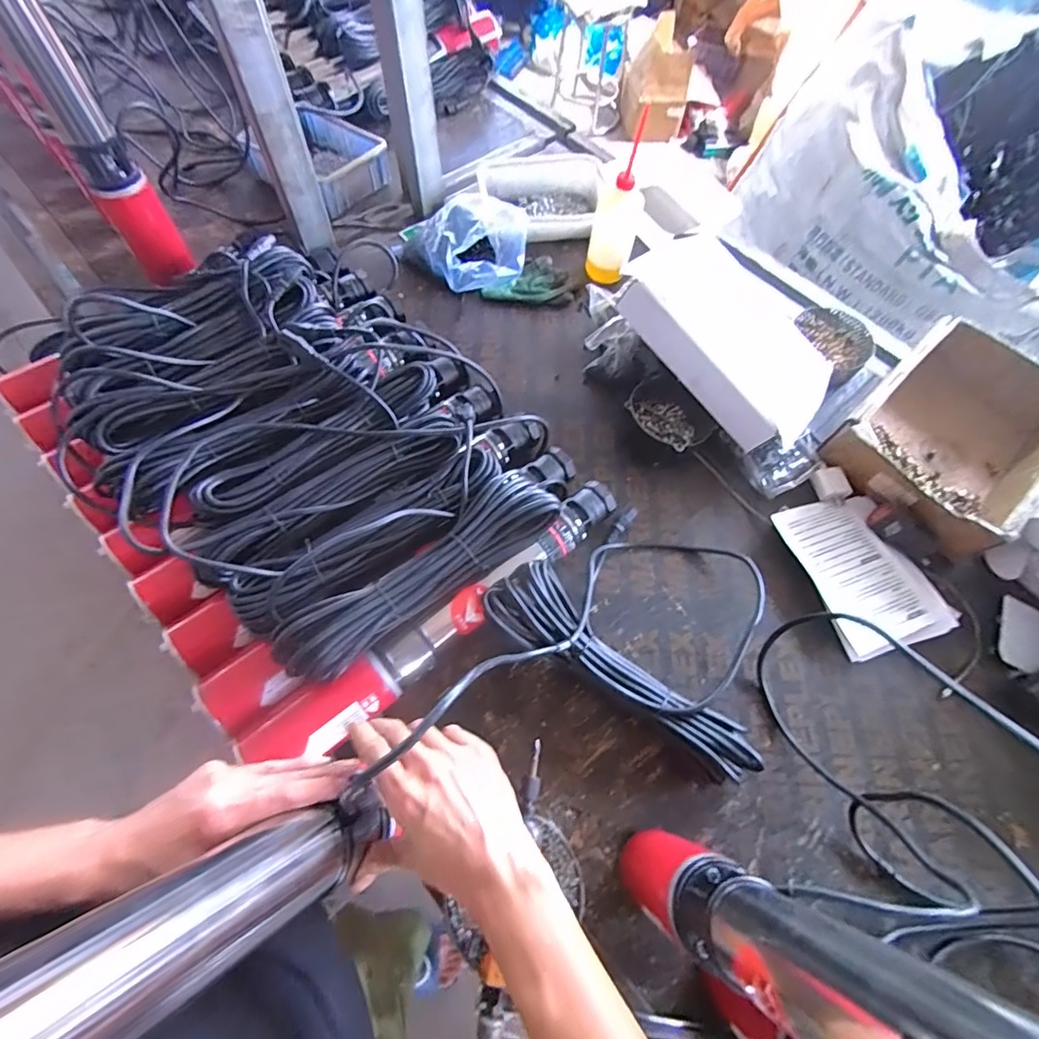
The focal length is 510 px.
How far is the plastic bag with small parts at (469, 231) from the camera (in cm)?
89.1
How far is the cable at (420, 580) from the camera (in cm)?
58.5
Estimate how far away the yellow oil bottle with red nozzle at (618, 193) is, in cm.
92.3
